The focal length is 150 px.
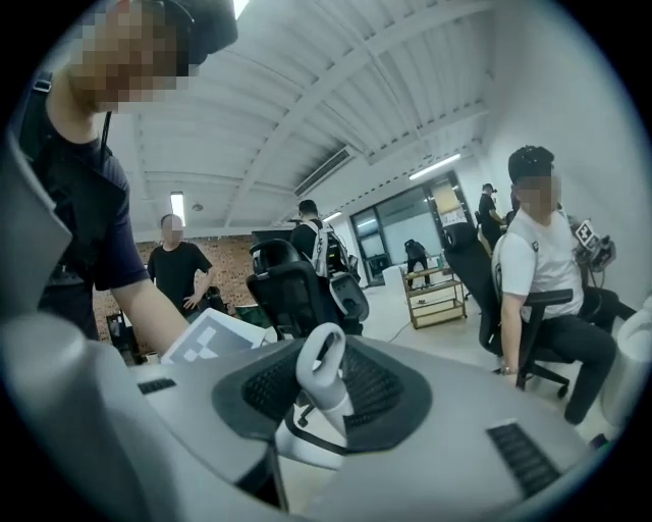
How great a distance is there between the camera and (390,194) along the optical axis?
13.064 feet

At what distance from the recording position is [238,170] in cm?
214.6

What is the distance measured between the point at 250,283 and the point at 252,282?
28 mm

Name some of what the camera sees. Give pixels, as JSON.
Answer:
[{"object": "looped white handle", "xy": [321, 367]}]

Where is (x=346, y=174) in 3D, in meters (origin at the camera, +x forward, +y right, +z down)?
(3.094, 0.464, -1.814)

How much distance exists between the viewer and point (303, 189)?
2.804 metres

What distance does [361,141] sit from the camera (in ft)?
7.179

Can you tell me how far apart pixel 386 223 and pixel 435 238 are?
144.4 centimetres

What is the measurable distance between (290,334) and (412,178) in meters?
3.594

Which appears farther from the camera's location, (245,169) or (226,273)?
(226,273)

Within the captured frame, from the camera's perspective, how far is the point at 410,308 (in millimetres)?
1799

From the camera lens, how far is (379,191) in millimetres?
4106

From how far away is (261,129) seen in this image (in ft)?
5.102

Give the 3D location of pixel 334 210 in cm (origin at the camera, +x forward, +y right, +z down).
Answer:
(466.5, 28.4, -148.4)

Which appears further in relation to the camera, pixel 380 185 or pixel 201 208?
pixel 380 185

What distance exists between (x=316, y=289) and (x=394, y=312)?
2187 millimetres

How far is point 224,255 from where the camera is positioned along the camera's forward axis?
3.373 metres

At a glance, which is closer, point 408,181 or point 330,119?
point 330,119
